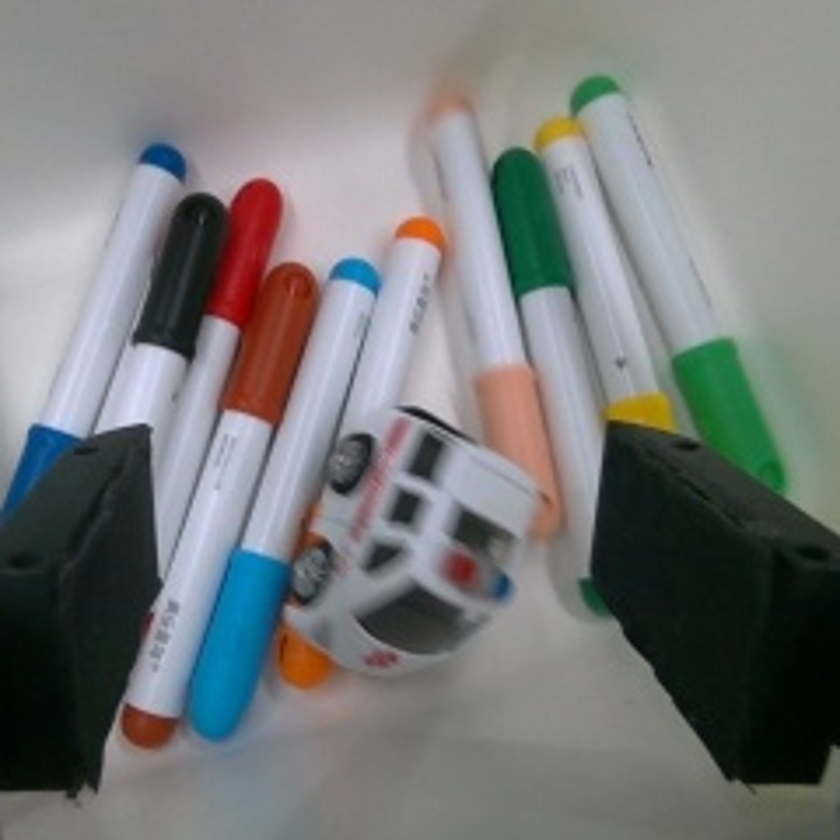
### Distance of the marker at [278, 330] from the lens?
Roughly 20.9 cm.

### check: width of the small white toy ambulance at [400, 586] < 2 cm?
Nope.

### Depth estimate for the small white toy ambulance at [400, 586], please.
Roughly 17.5 cm.

